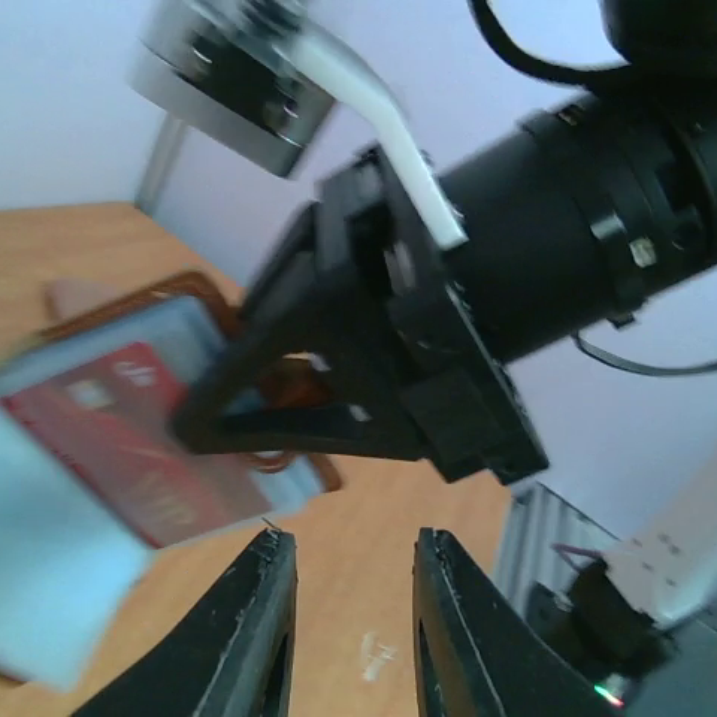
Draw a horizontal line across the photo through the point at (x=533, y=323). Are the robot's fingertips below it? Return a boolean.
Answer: True.
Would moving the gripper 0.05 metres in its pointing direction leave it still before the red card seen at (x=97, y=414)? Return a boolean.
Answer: true
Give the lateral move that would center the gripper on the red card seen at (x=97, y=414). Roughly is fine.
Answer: Best guess: 0.08 metres left.
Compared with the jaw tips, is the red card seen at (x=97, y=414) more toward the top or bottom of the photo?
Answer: The red card seen at (x=97, y=414) is closer to the top edge than the jaw tips.
